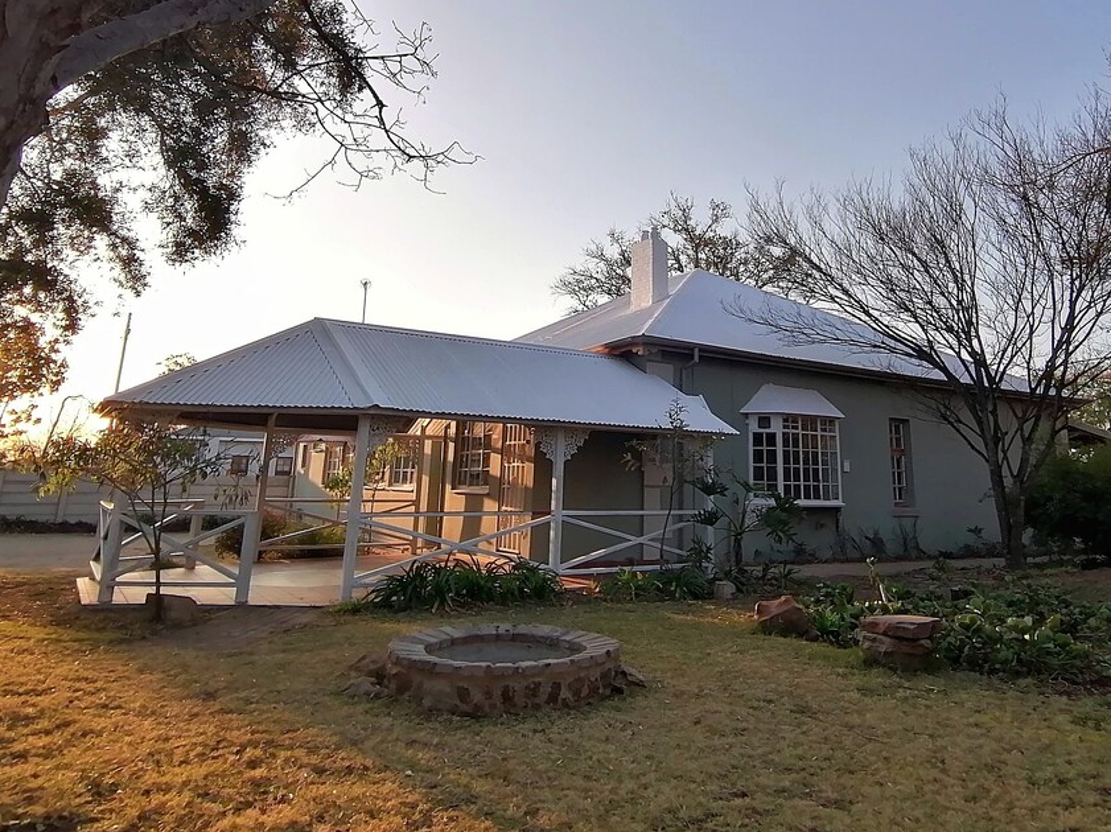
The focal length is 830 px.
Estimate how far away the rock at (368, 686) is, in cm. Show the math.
Edge pixels: (343, 689), (387, 693)
Physical size ~ 30.4 cm
Apparent size = sqrt((387 - 343)**2 + (693 - 689)**2) = 44 px
Depth = focal length * physical size / apparent size = 830 * 30.4 / 44 = 573.5 cm
